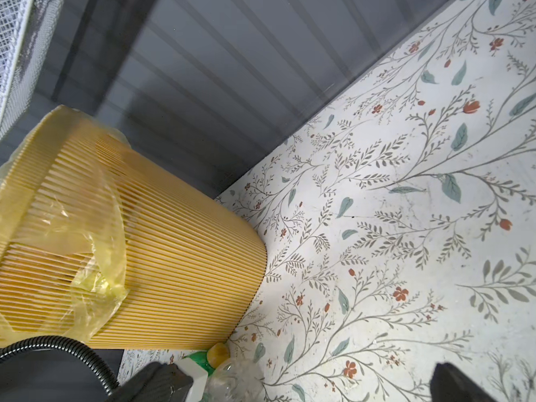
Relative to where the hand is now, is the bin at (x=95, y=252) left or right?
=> Left
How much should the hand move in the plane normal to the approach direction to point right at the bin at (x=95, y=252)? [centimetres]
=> 19 centimetres left, 5 centimetres down
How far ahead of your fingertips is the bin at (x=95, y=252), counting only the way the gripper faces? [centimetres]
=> About 16 centimetres
